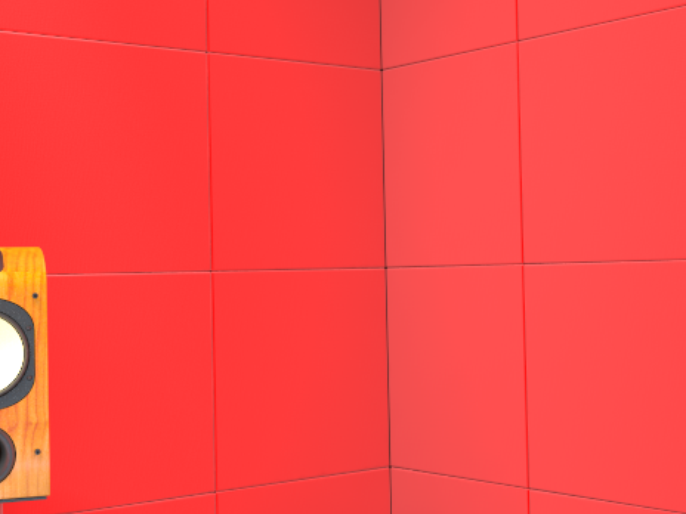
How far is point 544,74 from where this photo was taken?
2836 millimetres

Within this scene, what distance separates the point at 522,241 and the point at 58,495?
1127 millimetres

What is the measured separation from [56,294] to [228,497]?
0.62 metres

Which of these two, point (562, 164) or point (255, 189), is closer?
point (562, 164)

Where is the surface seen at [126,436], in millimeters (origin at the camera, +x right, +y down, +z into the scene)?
(-463, 387, 2880)

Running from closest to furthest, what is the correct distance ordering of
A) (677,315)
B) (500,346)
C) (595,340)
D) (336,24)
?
(677,315) → (595,340) → (500,346) → (336,24)

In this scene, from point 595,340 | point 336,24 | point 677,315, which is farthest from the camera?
point 336,24

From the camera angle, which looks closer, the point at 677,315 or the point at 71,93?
the point at 677,315

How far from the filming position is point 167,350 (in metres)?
2.94

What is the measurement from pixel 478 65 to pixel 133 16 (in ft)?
2.56

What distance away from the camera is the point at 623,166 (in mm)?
2655

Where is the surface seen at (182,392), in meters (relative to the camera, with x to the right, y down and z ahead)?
(-0.35, 0.30, 2.96)

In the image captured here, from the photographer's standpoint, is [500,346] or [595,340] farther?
[500,346]

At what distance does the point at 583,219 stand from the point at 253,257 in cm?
79

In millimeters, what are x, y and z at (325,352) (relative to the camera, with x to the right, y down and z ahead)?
(-39, 231, 3190)

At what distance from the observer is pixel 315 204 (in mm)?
3183

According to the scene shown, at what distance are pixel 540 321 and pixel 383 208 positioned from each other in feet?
2.02

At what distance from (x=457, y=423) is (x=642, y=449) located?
572 mm

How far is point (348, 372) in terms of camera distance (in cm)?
323

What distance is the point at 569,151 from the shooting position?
278 cm

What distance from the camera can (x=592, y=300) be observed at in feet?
8.96

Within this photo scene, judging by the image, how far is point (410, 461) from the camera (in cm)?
323

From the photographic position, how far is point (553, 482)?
2.83m
